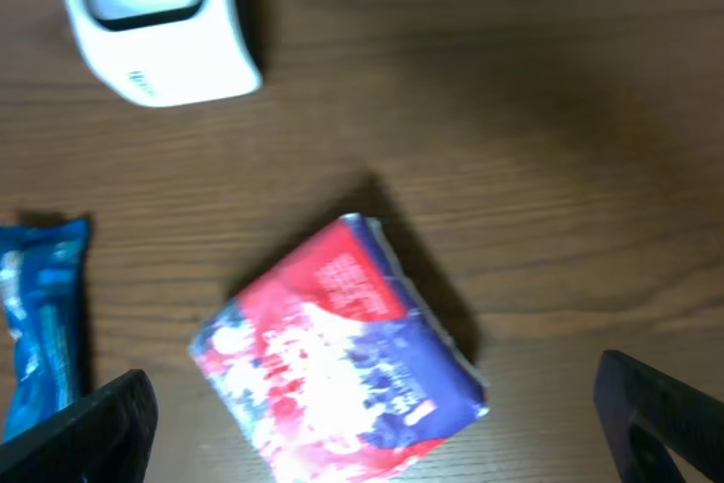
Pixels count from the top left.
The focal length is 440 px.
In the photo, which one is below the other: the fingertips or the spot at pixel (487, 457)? The spot at pixel (487, 457)
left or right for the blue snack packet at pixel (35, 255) Left
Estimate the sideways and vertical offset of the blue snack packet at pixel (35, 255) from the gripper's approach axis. Left by 21.2 cm; down by 5.3 cm
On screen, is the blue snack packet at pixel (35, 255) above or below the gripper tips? Above
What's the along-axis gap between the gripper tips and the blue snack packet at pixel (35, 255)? 17.5 cm
